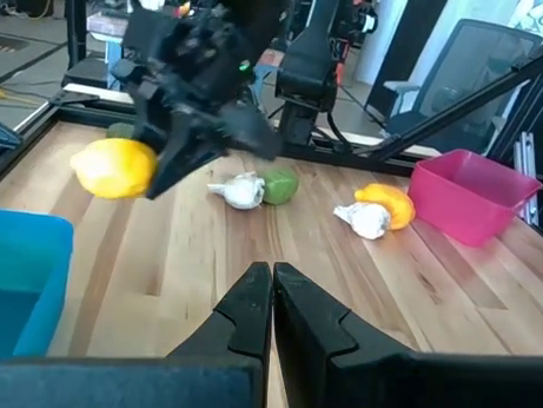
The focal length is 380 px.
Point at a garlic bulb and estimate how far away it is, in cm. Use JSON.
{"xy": [366, 216], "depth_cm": 43.5}
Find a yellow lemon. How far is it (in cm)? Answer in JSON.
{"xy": [114, 164], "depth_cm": 29.5}
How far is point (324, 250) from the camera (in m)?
0.418
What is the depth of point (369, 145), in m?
0.675
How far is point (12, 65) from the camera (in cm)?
340.1
